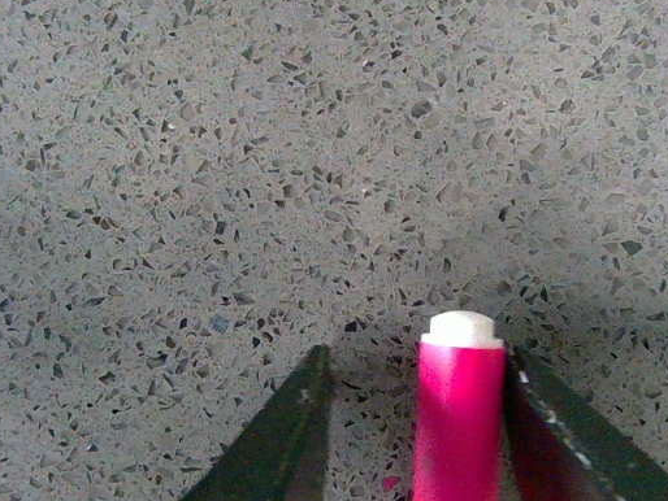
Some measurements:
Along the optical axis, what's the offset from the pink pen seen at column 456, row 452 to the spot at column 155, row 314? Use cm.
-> 2.3 centimetres
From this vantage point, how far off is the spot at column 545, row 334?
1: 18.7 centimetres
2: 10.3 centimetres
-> 2
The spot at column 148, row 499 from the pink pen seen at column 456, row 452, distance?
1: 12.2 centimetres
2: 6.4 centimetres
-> 2
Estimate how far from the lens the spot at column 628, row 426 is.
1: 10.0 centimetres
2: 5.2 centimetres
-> 1
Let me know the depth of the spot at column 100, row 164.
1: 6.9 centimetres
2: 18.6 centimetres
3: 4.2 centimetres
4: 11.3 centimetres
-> 4
